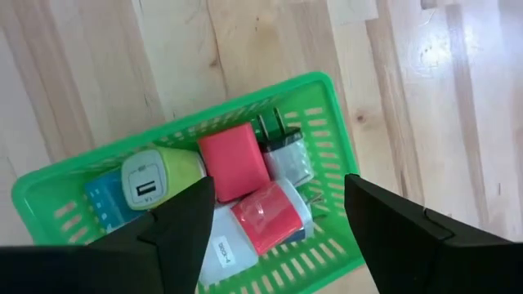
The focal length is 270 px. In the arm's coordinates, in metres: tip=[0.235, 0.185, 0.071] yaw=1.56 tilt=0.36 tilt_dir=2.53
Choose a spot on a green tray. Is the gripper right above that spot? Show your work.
Green tray: pixel (327, 98)
Where the gripper would land: (261, 170)
Gap right in the picture ≈ 0.034 m
Gap up in the picture ≈ 0.041 m
Picture right, in the arm's axes = (cos(yaw), sin(yaw)) = (cos(1.56), sin(1.56)) = (0.011, 1.000)
Picture up, in the arm's axes = (-sin(yaw), cos(yaw)) = (-1.000, 0.011)
Move = gap right * picture right + gap up * picture up = 0.034 * (0.011, 1.000) + 0.041 * (-1.000, 0.011) = (-0.041, 0.034) m
Target = tip + move = (0.235, 0.185) + (-0.041, 0.034) = (0.194, 0.219) m
Distance to move = sqrt((-0.041)^2 + 0.034^2) = 0.053 m
Lined up (within 0.02 m)? 0.053 >= 0.02, so no
